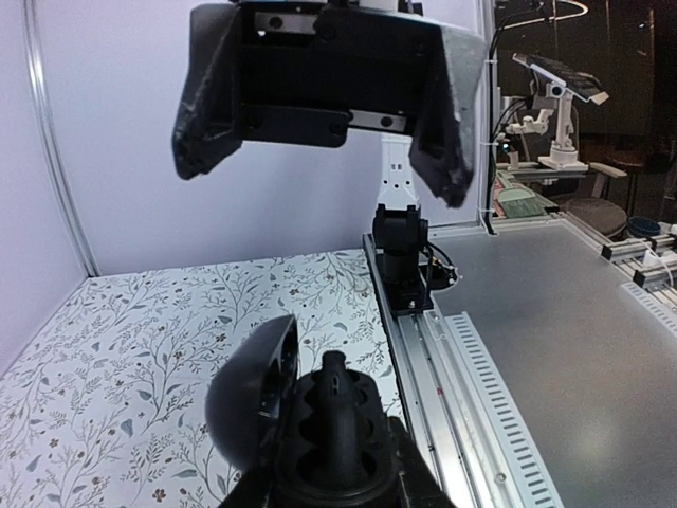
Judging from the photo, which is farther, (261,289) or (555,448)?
(261,289)

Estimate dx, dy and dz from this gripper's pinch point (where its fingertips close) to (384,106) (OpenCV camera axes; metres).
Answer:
(0.022, -0.116, 0.059)

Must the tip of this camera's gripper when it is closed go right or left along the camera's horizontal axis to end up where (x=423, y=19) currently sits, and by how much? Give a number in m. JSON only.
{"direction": "right", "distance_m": 0.037}

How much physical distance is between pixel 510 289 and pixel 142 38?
2.939 ft

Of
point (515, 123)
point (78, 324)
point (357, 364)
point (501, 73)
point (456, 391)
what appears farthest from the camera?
point (515, 123)

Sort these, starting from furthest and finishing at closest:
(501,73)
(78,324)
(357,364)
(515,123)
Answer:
(515,123), (501,73), (78,324), (357,364)

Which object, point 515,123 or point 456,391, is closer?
point 456,391

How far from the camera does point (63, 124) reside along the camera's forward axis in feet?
2.209

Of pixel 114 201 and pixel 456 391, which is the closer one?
pixel 456 391

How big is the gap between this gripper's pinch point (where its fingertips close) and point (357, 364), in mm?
391

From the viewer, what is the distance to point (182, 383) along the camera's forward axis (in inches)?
17.99

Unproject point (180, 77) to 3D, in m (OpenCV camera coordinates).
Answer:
(-0.329, -0.364, 0.661)

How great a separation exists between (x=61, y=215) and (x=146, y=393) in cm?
59.3

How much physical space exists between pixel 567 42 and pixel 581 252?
396.0 centimetres

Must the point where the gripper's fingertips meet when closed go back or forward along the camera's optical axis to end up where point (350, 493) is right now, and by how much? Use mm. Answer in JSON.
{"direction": "back", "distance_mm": 38}

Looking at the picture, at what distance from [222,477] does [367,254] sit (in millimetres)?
524

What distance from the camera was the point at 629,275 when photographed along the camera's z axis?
0.552 metres

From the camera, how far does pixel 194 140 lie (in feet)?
0.310

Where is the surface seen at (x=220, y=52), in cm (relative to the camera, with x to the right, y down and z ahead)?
(-3.9, -6.7, 10.6)

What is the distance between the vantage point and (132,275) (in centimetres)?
76.9

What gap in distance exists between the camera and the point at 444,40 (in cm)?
12.1

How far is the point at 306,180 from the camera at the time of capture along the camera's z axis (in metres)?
0.772

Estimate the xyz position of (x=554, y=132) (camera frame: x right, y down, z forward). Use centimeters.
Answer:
(83.3, -44.1, 114.8)

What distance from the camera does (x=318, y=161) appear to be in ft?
2.478

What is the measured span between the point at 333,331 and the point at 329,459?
48.5 cm

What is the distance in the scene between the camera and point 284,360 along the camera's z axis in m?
0.093

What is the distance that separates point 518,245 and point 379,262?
31.7cm
